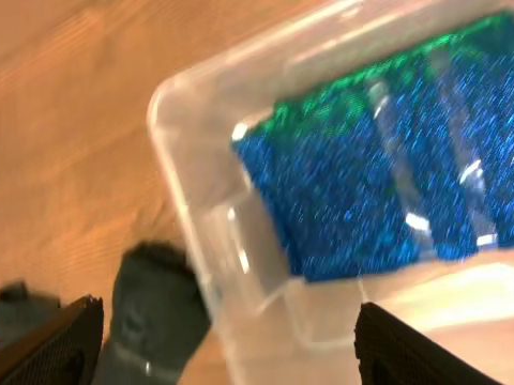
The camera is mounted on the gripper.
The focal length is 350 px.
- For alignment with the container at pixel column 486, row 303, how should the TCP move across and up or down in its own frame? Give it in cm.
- Move 22.4 cm right and 14.3 cm down.
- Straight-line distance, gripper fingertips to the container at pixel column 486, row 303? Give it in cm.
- It measures 30.8 cm.
